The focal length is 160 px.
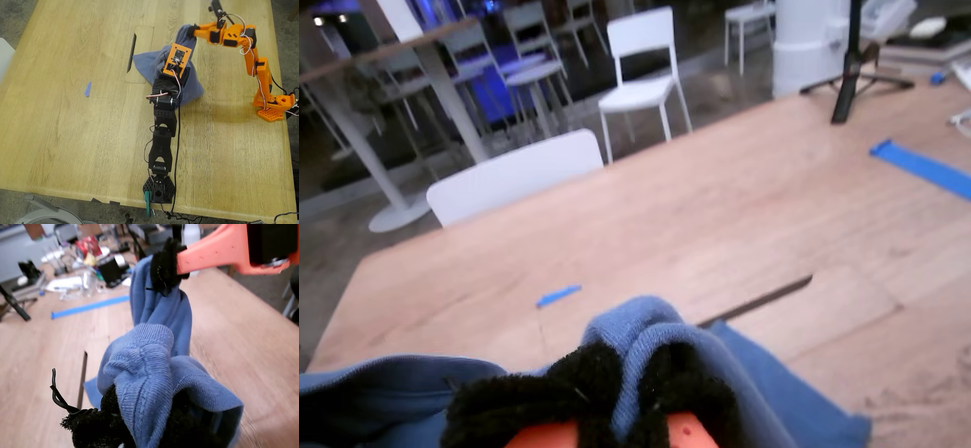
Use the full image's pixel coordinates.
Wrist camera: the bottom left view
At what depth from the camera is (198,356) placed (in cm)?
44.7

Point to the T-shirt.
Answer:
(150, 364)
